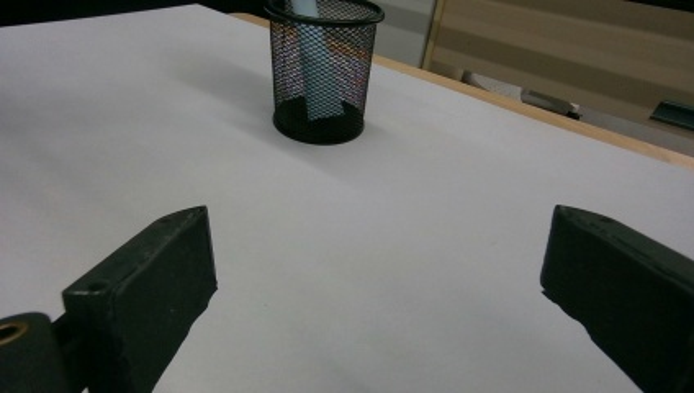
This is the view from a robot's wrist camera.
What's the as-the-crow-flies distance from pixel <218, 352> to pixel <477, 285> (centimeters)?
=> I get 14 cm.
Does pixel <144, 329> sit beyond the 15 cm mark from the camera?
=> no
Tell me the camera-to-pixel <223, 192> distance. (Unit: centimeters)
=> Around 24 cm.
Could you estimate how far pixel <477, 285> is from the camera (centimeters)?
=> Roughly 20 cm from the viewpoint.
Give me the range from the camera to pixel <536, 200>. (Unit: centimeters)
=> It's about 27 cm away.
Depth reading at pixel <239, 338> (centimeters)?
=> About 16 cm.
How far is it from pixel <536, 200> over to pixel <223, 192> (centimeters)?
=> 23 cm
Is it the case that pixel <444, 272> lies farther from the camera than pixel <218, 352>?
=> yes
